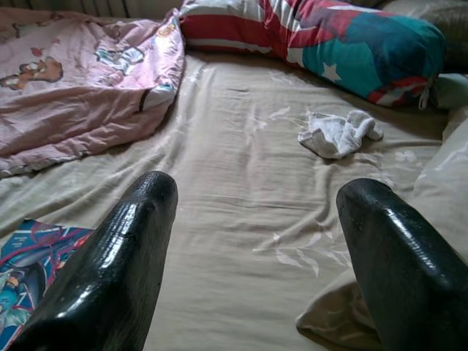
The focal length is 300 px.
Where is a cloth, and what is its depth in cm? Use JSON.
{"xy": [337, 133], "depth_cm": 65.2}
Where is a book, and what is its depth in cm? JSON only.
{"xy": [30, 263], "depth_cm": 42.3}
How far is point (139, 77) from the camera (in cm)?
82.7
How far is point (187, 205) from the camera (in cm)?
52.2
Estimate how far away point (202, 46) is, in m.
1.01
